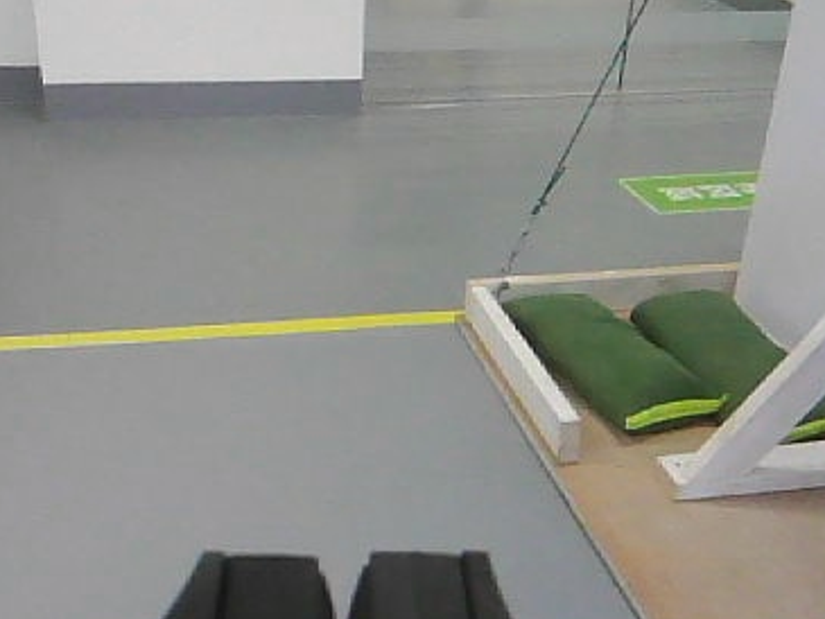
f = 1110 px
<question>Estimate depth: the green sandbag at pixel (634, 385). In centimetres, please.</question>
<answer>176.6 centimetres</answer>
